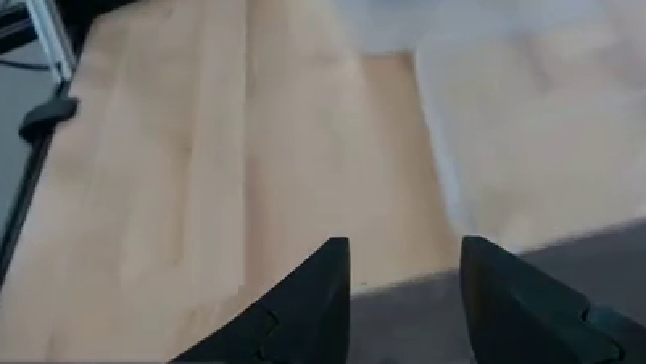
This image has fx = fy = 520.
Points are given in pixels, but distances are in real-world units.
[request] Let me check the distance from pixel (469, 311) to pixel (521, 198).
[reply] Approximately 21.1 centimeters.
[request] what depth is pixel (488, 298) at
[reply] Approximately 8.9 centimeters.
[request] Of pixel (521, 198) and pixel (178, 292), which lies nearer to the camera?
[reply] Pixel (521, 198).
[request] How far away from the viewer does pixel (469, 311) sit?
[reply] Approximately 10.0 centimeters.
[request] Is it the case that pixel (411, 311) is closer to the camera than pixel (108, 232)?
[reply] Yes.
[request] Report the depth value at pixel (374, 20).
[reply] Approximately 38.4 centimeters.
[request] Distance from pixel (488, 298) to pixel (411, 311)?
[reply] Approximately 12.6 centimeters.
